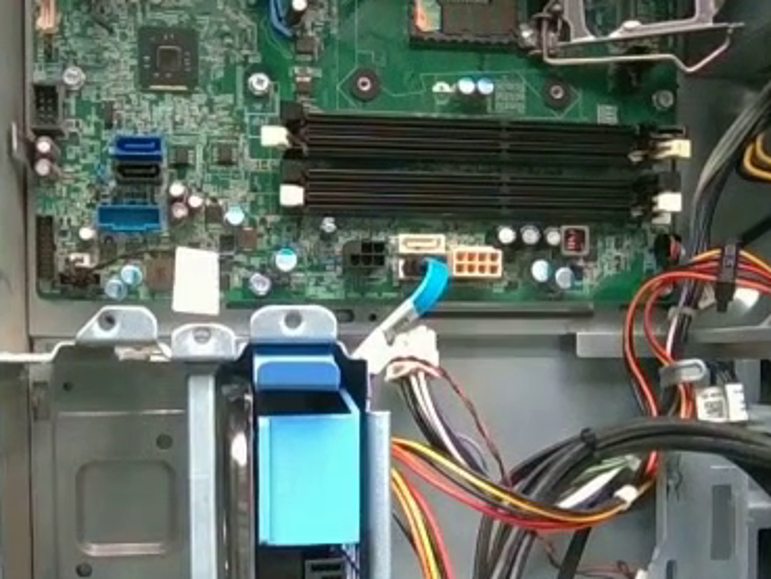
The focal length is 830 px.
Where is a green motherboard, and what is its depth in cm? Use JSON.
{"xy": [377, 5], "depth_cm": 30.9}
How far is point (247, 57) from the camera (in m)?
0.30
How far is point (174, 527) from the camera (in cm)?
32.1
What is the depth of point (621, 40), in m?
0.31
